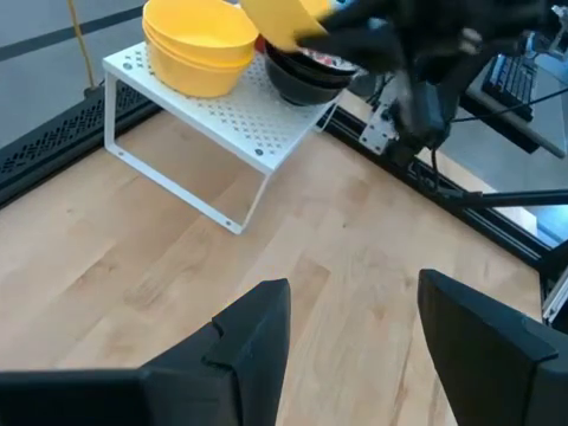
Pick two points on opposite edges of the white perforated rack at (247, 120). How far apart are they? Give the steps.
True size ~ 21.6 cm
Edges: (114, 54), (277, 168)
Size in pixels = sqrt((277 - 114)**2 + (168 - 54)**2) = 199 px
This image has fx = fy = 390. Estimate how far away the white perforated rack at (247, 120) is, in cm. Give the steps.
Depth = focal length * true size / size in pixels = 390 * 21.6 / 199 = 42.3 cm
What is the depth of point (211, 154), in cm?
57.6
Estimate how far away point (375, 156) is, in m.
0.736
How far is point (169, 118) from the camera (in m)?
0.584
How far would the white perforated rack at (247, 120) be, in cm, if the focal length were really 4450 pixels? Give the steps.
Depth = focal length * true size / size in pixels = 4450 * 21.6 / 199 = 483.0 cm
